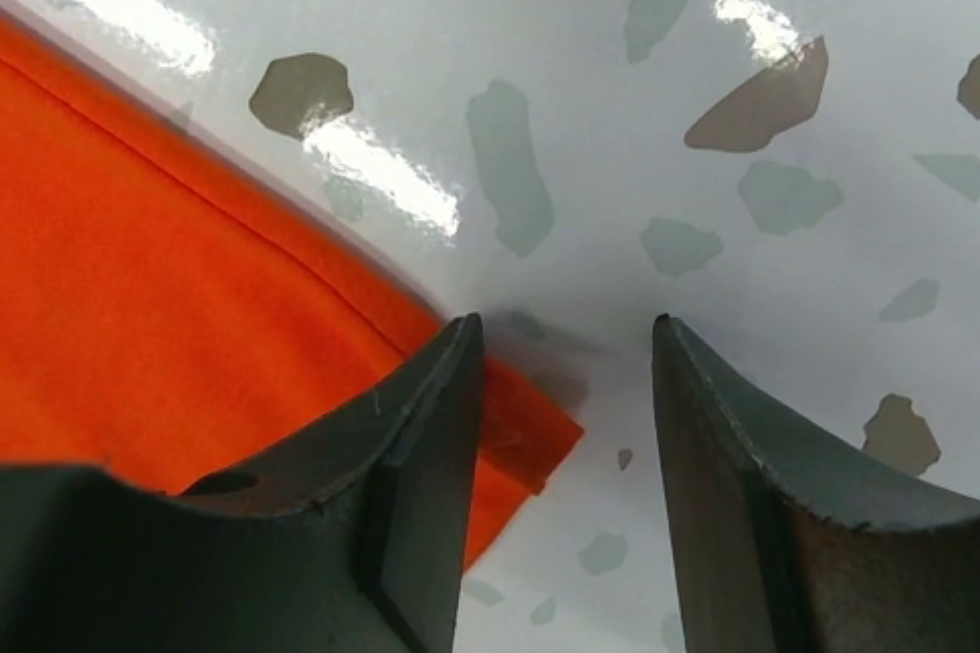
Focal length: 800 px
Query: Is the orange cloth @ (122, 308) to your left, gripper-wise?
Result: Yes.
